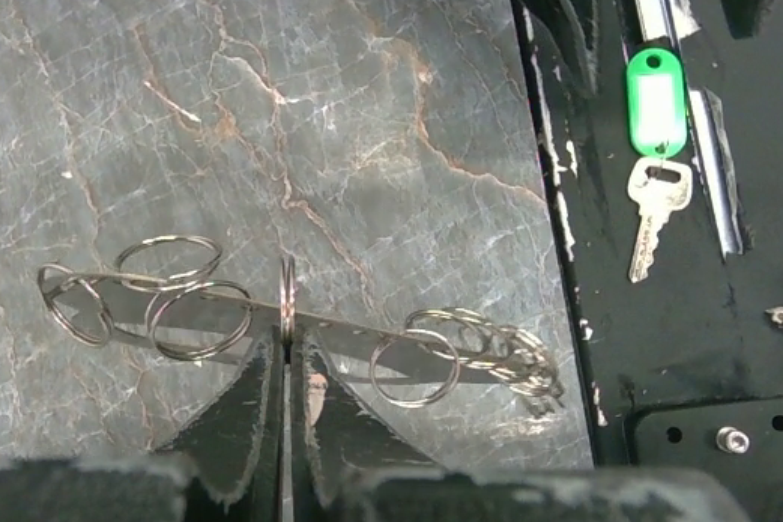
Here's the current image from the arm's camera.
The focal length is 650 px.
- If a level laser beam moves downward across the image from its top, which of the key at (660, 182) or the green tag at (656, 75) does it cross first?
- the green tag
- Cropping away the upper part of the picture bit by bit, which of the green tag at (656, 75) or the key at (660, 182) is the last to remain?
- the key
- For a person standing where the camera is and facing the same way, which hand, right or left, is nearer to the key at (660, 182)?
- right
